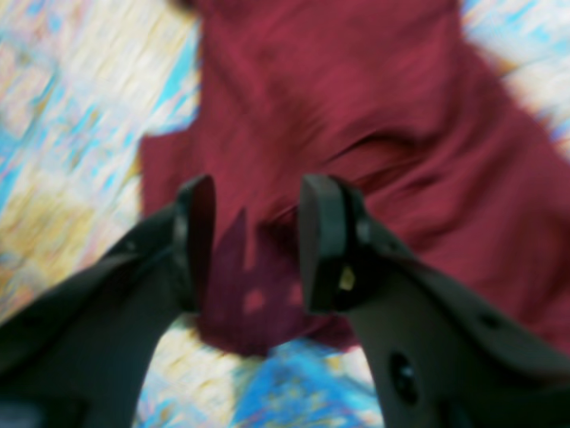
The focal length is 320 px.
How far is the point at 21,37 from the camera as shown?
0.28m

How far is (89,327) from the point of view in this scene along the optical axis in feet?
0.20

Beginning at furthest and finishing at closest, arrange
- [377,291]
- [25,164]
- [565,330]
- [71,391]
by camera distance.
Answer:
1. [25,164]
2. [565,330]
3. [377,291]
4. [71,391]

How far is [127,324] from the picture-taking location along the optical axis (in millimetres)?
72

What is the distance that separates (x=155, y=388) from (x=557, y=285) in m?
0.30

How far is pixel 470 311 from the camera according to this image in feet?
0.21

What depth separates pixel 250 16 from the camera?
24.6 cm

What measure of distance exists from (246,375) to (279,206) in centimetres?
13.3

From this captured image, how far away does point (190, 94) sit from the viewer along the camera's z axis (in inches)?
10.17

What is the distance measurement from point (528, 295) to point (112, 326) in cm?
24.7

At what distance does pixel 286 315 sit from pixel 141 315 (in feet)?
0.57

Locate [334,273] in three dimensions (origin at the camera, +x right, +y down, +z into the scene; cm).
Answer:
(1.4, 1.6, 9.0)

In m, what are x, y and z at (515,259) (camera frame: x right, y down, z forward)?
(0.151, 0.030, 0.218)

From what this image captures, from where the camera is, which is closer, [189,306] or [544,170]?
[189,306]

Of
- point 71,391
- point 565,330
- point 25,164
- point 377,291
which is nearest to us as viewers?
point 71,391

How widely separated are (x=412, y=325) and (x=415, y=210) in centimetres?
17.2

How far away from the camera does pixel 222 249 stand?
250 mm

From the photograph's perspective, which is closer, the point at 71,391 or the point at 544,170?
the point at 71,391

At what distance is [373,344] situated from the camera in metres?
0.09

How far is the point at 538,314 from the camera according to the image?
215mm

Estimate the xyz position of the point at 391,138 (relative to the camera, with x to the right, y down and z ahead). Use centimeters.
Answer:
(7.3, -5.2, 22.8)

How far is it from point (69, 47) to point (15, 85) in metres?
0.07

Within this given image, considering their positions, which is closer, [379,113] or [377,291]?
[377,291]
